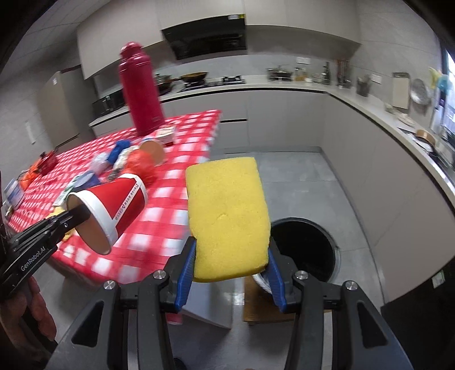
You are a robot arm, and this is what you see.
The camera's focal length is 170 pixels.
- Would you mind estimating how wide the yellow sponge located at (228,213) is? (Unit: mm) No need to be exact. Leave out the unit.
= 55
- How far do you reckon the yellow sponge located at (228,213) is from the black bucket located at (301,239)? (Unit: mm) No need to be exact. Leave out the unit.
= 460
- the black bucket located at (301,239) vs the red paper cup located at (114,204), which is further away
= black bucket
